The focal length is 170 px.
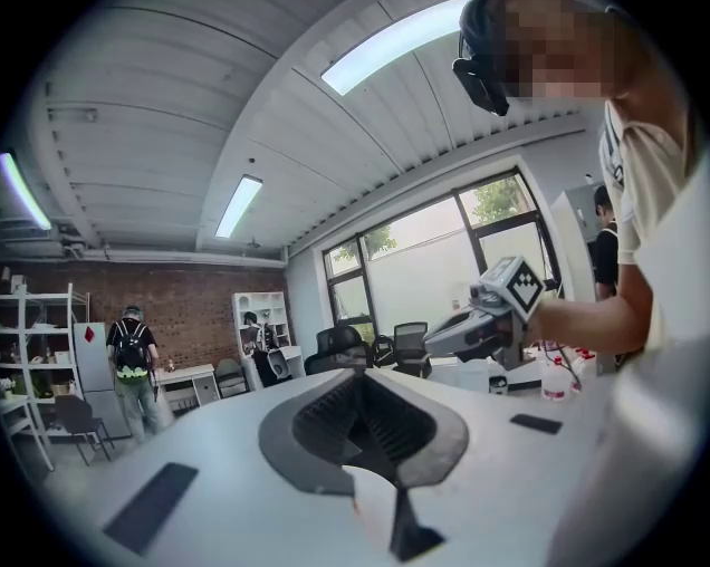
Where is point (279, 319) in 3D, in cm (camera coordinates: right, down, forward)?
(-158.6, 76.7, 331.5)

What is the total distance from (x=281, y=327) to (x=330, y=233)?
219.9 cm

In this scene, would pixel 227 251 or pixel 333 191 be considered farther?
pixel 227 251

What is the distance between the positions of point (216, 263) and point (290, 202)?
2.028 m

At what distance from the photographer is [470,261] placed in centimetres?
194.1

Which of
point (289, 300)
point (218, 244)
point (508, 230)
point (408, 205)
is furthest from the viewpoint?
point (289, 300)

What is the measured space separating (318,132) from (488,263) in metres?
2.395

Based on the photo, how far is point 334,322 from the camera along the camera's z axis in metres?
3.293

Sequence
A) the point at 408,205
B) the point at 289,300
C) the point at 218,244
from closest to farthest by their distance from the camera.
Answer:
the point at 408,205 < the point at 218,244 < the point at 289,300

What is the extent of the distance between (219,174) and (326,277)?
2522mm

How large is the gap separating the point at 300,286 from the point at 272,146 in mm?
2681

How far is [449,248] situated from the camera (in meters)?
2.105

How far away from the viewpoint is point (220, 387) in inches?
77.67

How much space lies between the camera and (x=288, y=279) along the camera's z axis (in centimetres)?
381.2

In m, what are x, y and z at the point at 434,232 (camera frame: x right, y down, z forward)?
(1.149, -0.733, 2.221)

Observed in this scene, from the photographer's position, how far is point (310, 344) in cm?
332.4

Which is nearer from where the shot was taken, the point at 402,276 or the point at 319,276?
the point at 402,276

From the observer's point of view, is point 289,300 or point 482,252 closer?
point 482,252

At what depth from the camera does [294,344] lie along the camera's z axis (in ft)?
11.799

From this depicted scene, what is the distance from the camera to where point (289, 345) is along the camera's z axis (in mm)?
3327

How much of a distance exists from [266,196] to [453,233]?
102.36 inches

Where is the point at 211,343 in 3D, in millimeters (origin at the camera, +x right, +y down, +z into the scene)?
(-2557, 1070, 2362)

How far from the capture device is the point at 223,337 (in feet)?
8.408
